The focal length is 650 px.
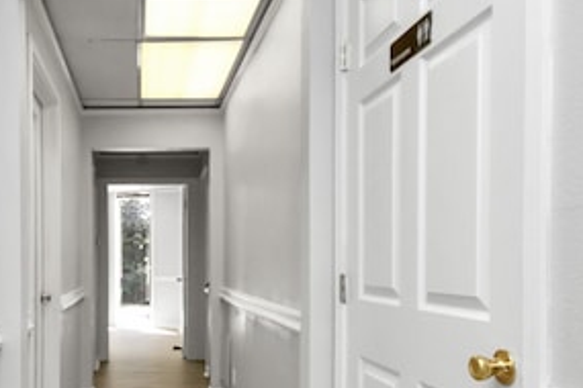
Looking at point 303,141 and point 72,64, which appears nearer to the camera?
point 303,141

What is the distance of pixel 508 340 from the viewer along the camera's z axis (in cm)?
128

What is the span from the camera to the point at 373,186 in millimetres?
1983

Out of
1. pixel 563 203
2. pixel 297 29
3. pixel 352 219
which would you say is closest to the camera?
pixel 563 203

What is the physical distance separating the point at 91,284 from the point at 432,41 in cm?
443

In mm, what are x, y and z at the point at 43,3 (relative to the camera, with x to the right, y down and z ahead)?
(-1174, -908, 3019)

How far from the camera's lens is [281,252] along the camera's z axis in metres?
3.07

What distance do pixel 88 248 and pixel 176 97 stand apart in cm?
141

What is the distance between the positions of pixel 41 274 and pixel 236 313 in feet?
4.74

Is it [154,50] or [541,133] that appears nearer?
[541,133]

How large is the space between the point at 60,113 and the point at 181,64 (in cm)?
82

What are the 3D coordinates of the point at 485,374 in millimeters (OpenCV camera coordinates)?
(345, 337, 1261)

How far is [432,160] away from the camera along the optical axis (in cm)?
163

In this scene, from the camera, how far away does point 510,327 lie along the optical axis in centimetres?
128

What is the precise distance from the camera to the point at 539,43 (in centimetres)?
124

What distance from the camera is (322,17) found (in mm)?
2320

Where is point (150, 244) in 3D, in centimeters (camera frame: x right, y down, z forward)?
(-232, 82, 1040)

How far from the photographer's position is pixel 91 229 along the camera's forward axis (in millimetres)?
5229

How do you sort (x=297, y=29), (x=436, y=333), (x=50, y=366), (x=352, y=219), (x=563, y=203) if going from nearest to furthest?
(x=563, y=203)
(x=436, y=333)
(x=352, y=219)
(x=297, y=29)
(x=50, y=366)

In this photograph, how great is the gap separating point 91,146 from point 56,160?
1360mm

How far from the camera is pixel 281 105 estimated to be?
3.14 meters

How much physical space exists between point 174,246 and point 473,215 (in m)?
9.09
